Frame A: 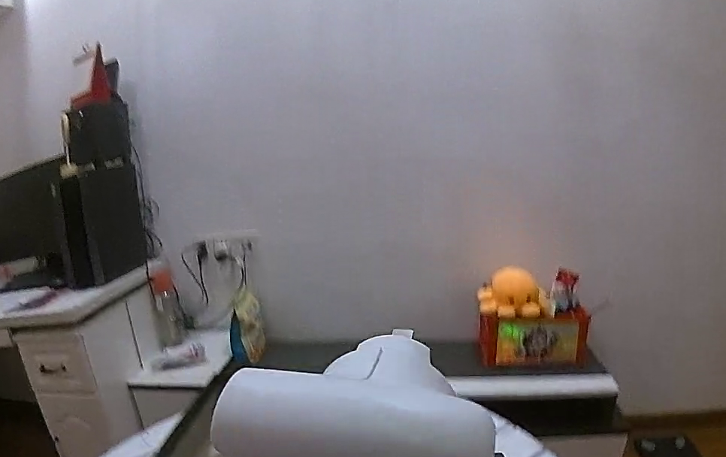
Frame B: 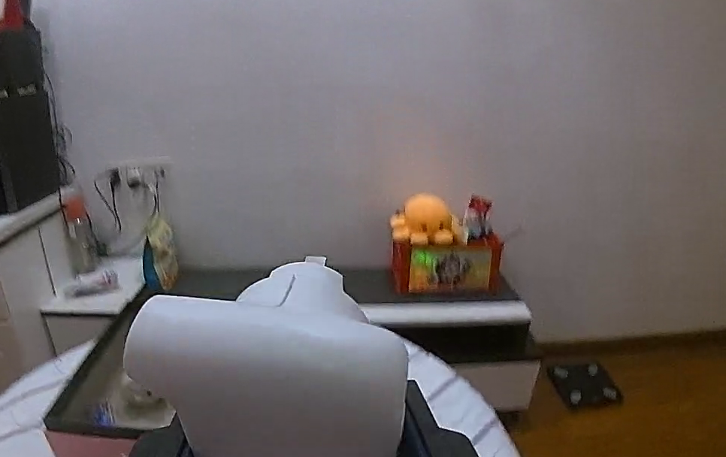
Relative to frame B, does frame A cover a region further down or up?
Up.
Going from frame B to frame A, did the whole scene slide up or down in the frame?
Down.
